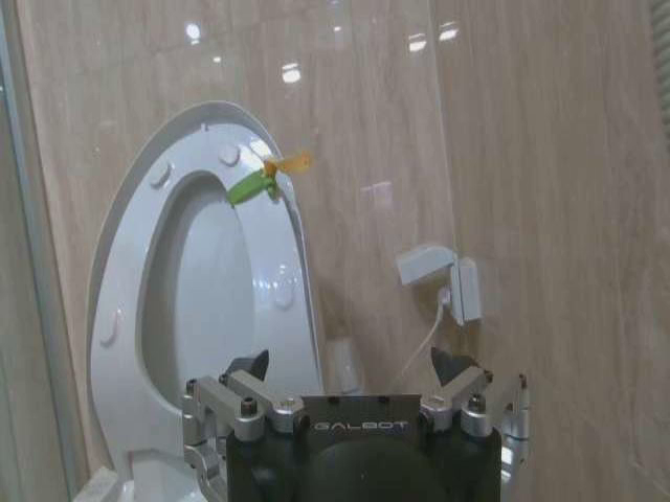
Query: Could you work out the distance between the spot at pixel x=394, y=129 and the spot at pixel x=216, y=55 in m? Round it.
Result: 0.48
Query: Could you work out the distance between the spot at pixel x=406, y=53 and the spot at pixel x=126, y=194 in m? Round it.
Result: 0.64
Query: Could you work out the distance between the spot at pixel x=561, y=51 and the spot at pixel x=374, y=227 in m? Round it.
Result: 0.51
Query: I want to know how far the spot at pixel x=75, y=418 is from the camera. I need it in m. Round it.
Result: 0.92
